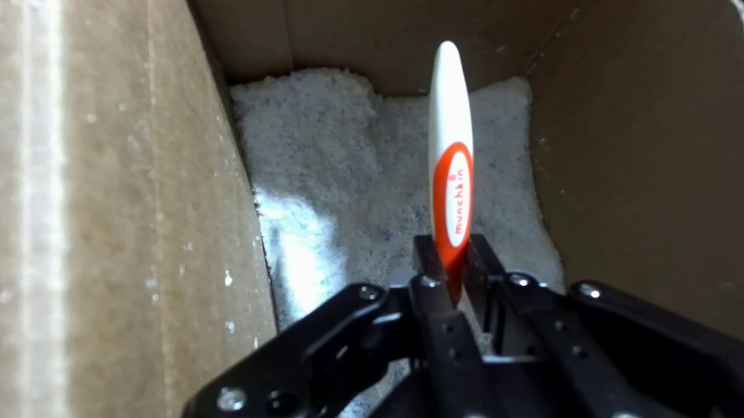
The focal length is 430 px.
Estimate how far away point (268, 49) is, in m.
0.166
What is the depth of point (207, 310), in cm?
10.6
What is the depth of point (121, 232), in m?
0.068
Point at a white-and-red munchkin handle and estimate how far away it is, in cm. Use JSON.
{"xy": [450, 125], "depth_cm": 14.7}
